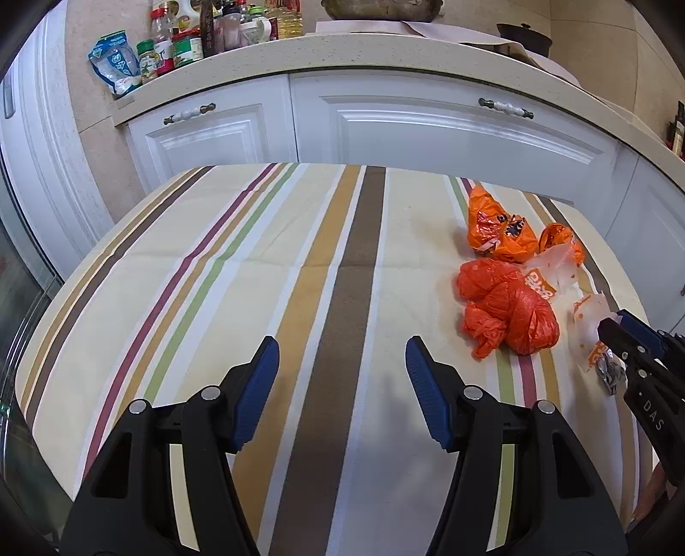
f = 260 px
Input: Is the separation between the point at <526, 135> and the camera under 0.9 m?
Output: Yes.
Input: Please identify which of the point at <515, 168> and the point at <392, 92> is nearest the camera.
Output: That would be the point at <392, 92>.
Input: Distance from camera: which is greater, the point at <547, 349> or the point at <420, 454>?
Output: the point at <547, 349>
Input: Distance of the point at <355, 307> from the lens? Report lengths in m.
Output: Looks like 0.198 m.
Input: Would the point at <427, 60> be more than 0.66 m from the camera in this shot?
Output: No.
